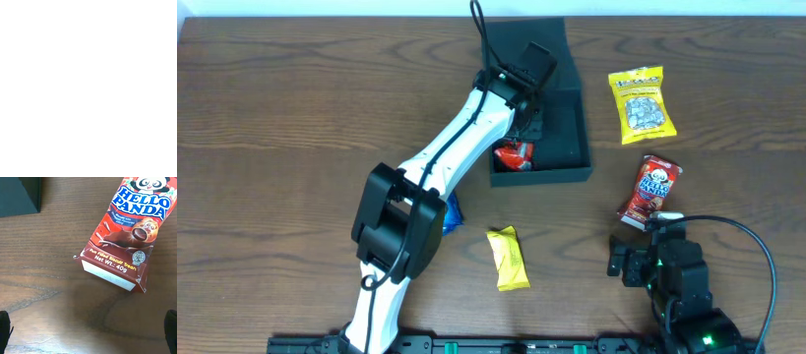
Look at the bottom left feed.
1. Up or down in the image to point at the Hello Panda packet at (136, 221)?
up
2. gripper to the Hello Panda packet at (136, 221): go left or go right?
right
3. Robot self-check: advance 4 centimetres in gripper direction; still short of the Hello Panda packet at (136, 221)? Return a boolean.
true
